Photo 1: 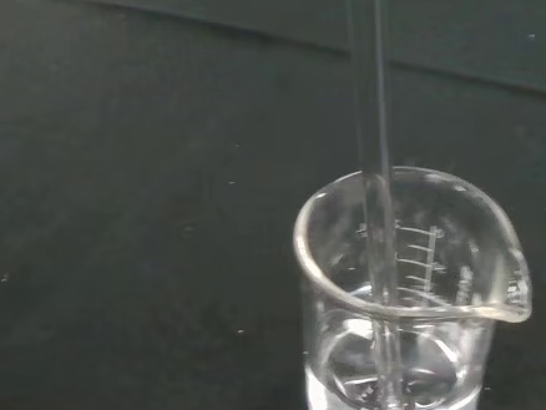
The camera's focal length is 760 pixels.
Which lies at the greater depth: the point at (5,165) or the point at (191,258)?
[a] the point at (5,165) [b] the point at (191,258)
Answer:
a
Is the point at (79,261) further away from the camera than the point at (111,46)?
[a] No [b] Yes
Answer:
a
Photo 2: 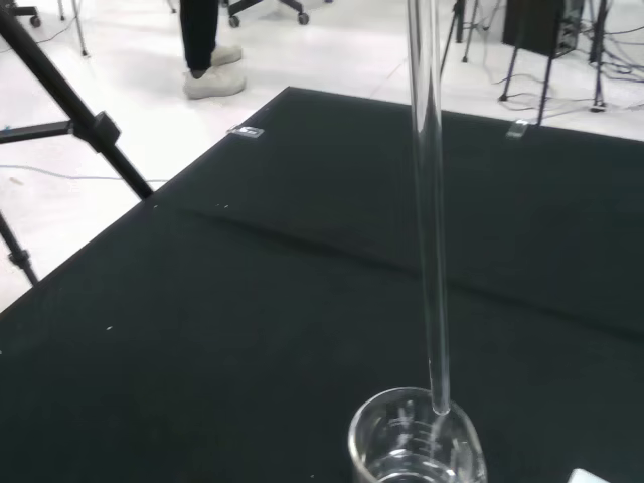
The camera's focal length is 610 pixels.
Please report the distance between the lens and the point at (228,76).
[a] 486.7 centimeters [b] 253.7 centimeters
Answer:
b
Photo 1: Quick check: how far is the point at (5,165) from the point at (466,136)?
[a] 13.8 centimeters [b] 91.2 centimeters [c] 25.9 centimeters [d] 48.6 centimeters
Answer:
c
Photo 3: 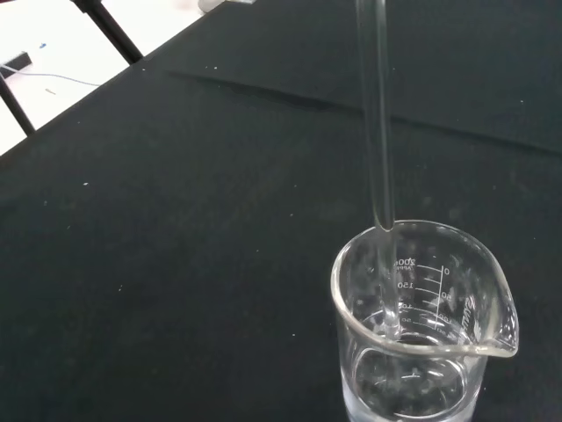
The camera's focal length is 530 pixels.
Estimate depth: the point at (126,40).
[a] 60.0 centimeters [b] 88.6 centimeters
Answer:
a
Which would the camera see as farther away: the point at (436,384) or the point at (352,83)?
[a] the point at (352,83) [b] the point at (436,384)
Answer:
a
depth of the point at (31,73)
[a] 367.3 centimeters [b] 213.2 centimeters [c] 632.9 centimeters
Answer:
b
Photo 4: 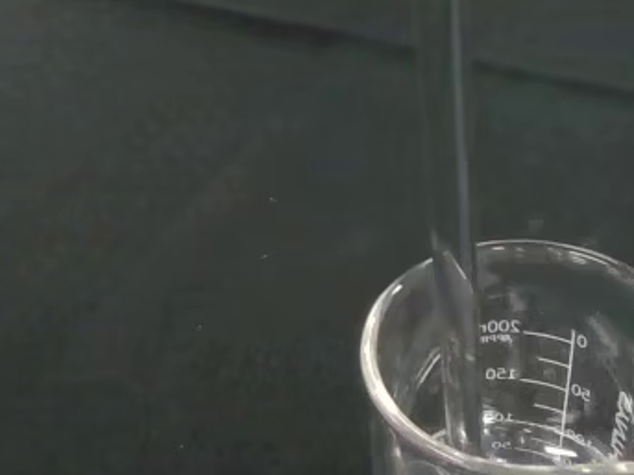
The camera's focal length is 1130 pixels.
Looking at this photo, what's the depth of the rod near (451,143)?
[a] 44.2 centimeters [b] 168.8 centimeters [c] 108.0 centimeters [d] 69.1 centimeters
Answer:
a
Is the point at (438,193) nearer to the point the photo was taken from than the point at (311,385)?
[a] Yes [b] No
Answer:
b
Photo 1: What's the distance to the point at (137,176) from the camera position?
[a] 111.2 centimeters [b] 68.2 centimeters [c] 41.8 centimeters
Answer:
c
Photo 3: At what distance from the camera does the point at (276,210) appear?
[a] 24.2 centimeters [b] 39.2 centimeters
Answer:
b
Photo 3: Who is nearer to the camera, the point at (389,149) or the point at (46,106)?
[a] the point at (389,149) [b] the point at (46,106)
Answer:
a
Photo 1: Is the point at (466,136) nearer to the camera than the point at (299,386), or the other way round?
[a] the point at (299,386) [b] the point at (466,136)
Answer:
a
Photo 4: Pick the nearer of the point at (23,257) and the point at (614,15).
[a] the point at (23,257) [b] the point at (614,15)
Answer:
a
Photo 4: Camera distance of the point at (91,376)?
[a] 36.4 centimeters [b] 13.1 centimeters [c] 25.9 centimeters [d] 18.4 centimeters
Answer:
a
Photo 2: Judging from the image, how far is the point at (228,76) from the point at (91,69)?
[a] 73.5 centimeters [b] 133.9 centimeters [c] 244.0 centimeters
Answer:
a
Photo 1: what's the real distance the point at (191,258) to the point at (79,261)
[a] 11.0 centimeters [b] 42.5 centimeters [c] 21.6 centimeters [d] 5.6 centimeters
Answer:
d
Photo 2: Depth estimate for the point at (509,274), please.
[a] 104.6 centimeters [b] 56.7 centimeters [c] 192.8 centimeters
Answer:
b
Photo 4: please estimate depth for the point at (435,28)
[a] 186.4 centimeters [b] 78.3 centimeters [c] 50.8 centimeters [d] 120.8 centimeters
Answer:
c
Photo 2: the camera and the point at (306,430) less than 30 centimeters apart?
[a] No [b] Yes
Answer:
a
